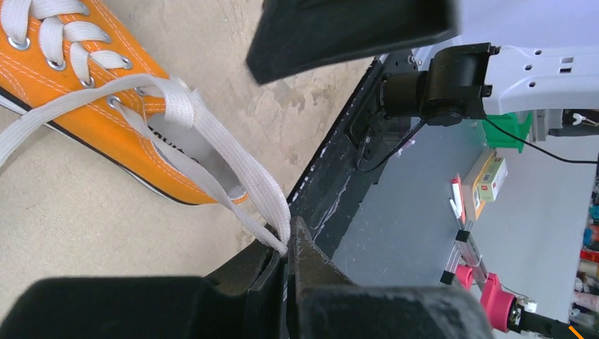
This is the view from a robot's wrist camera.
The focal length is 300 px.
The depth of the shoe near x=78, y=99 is 169 mm.
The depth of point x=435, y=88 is 360 mm.
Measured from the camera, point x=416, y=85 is 395 mm away.
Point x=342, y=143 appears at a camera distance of 404 mm.
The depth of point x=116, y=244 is 234 mm.
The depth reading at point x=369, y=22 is 107 mm.
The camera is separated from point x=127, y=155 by 193 mm.
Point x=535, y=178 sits 2307 mm from the camera.
